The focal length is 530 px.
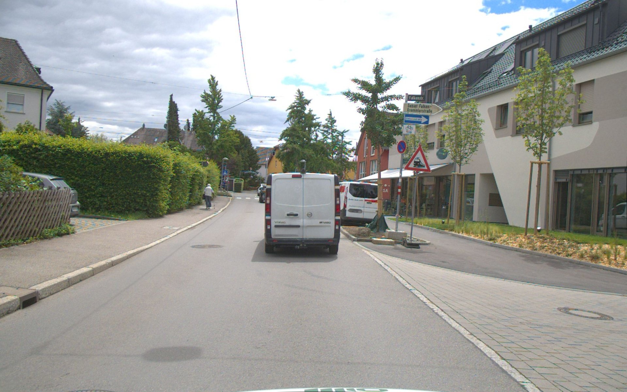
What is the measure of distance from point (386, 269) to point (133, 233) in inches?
328

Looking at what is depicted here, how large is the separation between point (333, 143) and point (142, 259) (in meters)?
63.8

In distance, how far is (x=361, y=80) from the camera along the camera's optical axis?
19.9 meters

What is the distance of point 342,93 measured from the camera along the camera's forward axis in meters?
19.1

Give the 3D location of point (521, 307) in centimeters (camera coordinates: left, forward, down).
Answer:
(-304, 790, 164)

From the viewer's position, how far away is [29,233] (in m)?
11.6

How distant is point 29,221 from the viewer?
1142cm

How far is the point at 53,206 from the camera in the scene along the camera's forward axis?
12639 millimetres

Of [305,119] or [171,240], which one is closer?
[171,240]

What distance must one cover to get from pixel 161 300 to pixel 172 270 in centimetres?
281

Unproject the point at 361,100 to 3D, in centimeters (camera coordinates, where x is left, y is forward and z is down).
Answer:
(-160, 1945, -325)

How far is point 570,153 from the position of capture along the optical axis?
23000 mm

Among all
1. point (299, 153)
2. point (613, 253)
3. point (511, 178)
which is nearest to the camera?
point (613, 253)

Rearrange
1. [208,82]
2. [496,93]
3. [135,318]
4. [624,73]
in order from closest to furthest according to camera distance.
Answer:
[135,318]
[624,73]
[496,93]
[208,82]

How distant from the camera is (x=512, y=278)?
37.5ft

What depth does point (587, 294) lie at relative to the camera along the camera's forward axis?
33.3 feet

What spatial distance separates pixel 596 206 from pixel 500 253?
8.48m

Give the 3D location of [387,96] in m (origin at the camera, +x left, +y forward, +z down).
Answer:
(-2.50, 19.27, -3.35)

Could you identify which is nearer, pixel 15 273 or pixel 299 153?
pixel 15 273

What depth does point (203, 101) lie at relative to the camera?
6365 centimetres

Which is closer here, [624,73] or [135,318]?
[135,318]

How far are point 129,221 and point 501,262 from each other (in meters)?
13.0

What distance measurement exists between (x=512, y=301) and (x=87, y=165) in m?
16.8
